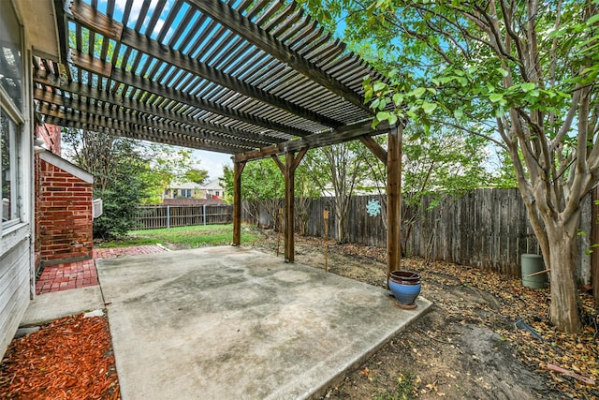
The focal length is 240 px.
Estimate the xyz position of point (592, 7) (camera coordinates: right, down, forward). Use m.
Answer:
(2.79, -1.83, 2.29)

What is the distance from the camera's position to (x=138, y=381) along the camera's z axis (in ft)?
5.54

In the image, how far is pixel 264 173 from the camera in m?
10.5

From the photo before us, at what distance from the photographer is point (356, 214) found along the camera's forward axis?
7.59m

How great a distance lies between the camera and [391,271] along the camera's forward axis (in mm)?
3617

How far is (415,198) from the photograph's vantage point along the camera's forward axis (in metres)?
5.47

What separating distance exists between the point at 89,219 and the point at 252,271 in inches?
135

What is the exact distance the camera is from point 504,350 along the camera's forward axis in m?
2.32

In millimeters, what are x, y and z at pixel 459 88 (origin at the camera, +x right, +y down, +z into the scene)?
(1191, -832, 1798)

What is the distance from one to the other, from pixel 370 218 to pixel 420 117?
5.55m

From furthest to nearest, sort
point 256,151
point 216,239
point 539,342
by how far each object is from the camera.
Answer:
point 216,239 → point 256,151 → point 539,342

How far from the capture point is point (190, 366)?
1862 mm

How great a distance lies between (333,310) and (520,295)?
2987mm

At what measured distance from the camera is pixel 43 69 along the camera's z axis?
2.74 metres

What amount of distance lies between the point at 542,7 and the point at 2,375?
6.00 m

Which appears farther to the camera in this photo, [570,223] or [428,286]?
[428,286]

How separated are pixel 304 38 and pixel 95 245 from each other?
7.79 metres

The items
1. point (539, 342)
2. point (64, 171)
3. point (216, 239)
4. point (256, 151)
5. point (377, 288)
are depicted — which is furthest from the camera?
point (216, 239)

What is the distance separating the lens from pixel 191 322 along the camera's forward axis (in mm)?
2535

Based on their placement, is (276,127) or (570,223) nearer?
(570,223)

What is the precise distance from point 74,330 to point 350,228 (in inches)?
262

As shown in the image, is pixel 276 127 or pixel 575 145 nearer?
pixel 575 145

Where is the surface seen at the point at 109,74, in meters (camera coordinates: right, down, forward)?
(-2.05, -1.36, 2.61)
